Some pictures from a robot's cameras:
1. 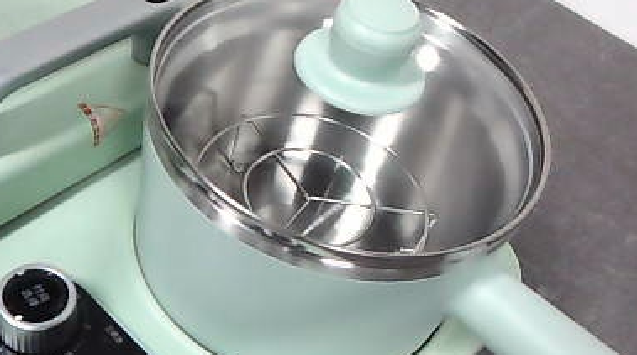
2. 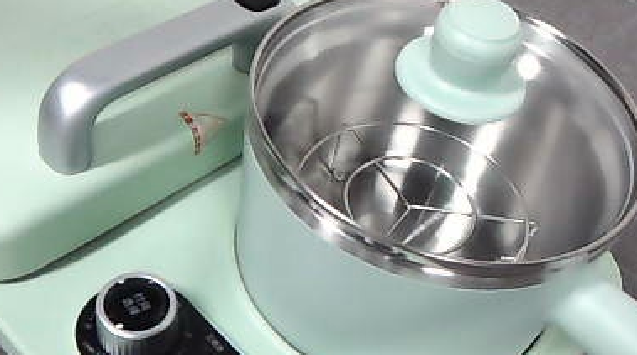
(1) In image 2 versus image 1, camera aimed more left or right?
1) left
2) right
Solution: 1
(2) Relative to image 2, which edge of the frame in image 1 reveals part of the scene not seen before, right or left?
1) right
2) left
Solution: 1
